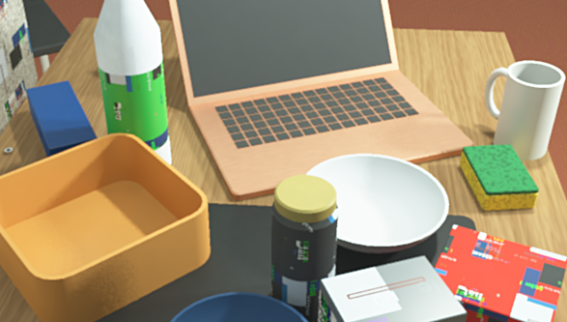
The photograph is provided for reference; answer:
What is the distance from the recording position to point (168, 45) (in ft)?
4.081

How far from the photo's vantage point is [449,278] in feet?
2.272

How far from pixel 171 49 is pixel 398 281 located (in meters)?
0.767

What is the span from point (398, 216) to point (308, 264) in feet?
0.699

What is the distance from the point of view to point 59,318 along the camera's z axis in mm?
718

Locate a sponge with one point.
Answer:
(498, 177)

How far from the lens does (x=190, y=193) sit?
2.675ft

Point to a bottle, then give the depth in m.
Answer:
(129,53), 0.834 m

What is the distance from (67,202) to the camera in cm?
89.0

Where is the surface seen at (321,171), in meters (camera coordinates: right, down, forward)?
(0.045, 0.013, 0.894)

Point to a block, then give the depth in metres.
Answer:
(59,117), 0.975 metres

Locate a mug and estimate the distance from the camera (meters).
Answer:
(525, 106), 0.941 meters

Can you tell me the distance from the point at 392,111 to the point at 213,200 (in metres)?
0.303

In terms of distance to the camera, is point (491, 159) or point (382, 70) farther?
point (382, 70)

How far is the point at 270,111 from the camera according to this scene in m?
1.049

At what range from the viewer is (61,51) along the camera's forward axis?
1224 millimetres

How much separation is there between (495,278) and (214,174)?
387 millimetres

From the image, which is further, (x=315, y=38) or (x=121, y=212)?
(x=315, y=38)

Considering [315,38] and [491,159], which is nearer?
[491,159]

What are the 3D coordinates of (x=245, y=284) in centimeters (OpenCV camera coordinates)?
(-4.0, 13.0, 78.7)

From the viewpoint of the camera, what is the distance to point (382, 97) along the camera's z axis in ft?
3.561
